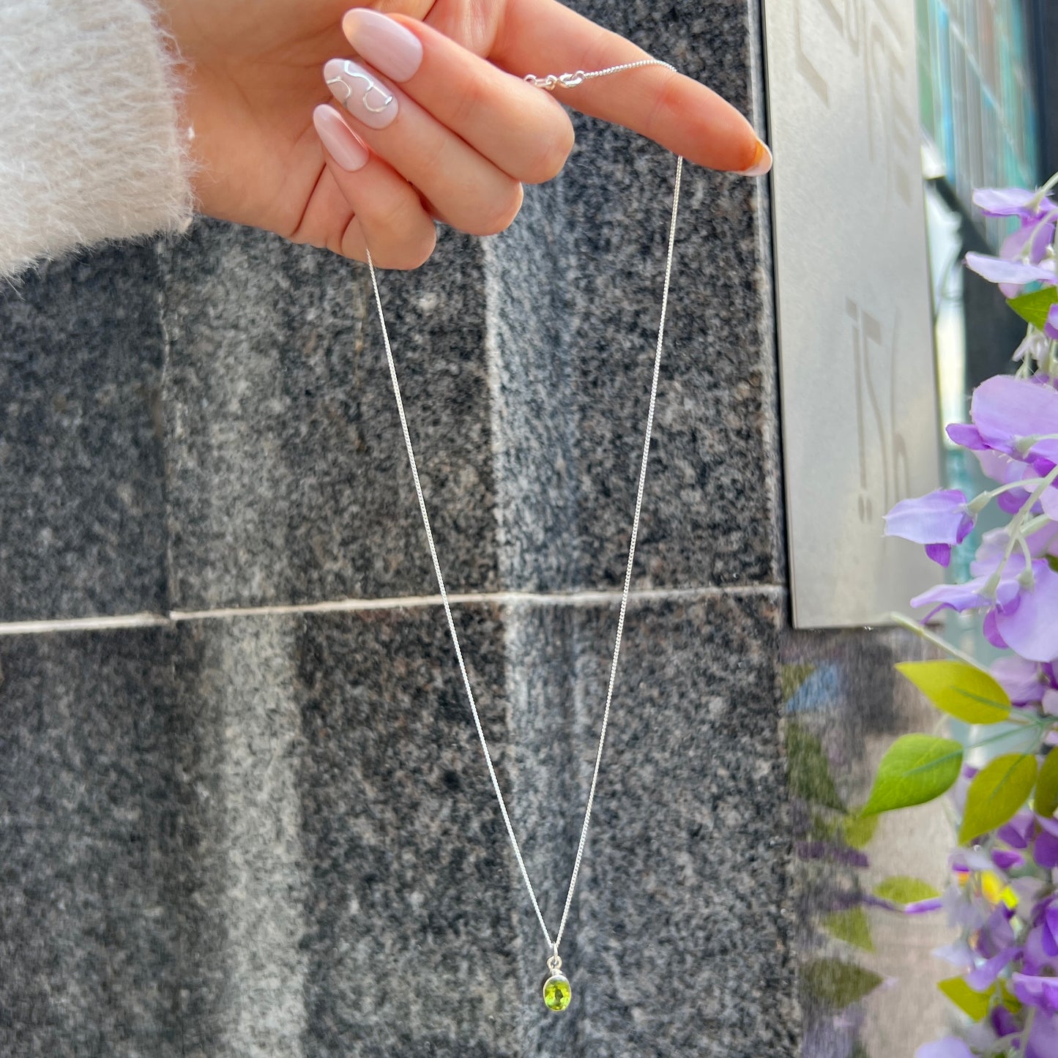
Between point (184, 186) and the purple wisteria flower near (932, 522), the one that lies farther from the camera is point (184, 186).
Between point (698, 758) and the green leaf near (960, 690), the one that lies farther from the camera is point (698, 758).
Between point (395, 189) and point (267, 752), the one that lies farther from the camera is point (267, 752).
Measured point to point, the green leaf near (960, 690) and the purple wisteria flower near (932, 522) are 5.8 centimeters apart.
